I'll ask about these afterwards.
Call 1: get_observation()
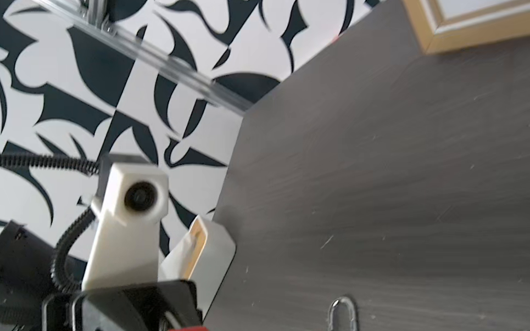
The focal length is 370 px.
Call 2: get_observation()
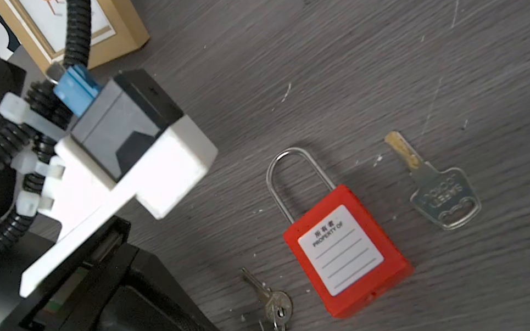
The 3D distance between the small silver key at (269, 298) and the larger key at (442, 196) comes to 96 mm.
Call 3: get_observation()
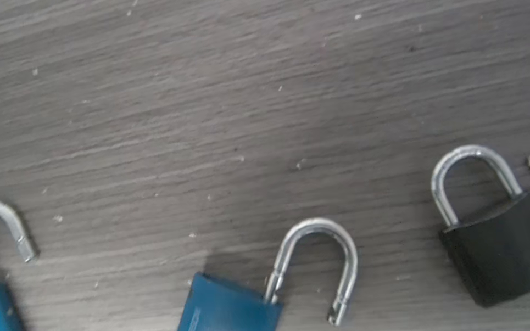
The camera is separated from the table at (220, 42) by 168 mm.
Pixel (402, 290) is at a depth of 149 mm.
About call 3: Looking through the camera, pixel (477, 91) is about 155 mm away.
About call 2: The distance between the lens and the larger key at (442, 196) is 178 mm.
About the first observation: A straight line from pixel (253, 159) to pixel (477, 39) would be 448 mm long.
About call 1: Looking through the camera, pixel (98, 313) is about 185 mm away.
